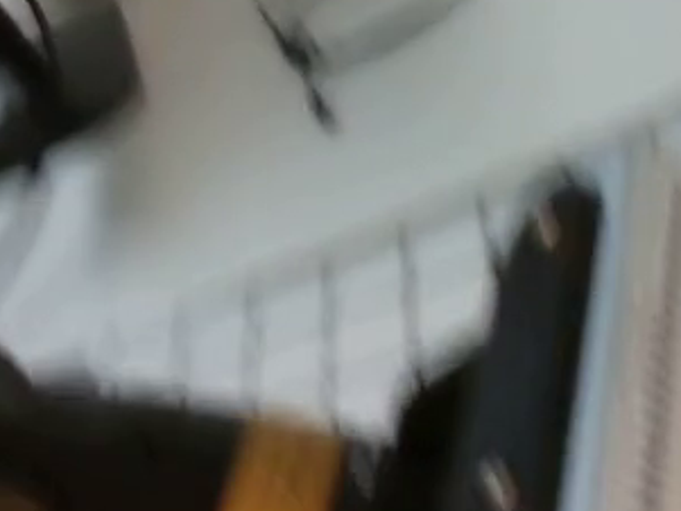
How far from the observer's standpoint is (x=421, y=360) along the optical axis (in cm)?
58.5

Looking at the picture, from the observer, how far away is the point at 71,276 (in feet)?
2.520

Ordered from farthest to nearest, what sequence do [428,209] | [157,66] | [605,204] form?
[157,66] > [428,209] > [605,204]

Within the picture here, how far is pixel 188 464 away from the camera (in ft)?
0.778

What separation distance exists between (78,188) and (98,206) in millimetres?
35

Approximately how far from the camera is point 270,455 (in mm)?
238

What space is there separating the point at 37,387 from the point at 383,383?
34.8cm

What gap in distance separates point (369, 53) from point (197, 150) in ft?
0.377

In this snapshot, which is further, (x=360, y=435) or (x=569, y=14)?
(x=569, y=14)

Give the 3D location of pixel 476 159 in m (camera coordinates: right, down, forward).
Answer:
(0.066, -0.047, 0.668)

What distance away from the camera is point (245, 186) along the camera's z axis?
74.8cm

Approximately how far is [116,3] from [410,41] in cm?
31.3

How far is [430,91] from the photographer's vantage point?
73.0cm

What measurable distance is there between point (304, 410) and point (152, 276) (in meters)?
0.162

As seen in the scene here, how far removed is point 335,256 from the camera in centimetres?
66.6

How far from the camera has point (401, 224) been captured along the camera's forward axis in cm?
66.1

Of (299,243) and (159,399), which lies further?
(299,243)

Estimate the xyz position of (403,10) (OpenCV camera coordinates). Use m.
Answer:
(0.037, -0.145, 0.805)

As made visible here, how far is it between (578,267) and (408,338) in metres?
0.401

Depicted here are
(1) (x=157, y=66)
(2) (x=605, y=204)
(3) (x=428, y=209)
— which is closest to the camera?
(2) (x=605, y=204)

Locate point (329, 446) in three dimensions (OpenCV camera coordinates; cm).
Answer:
(-0.2, 3.3, 24.0)

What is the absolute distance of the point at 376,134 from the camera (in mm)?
724

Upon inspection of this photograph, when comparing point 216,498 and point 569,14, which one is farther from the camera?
point 569,14
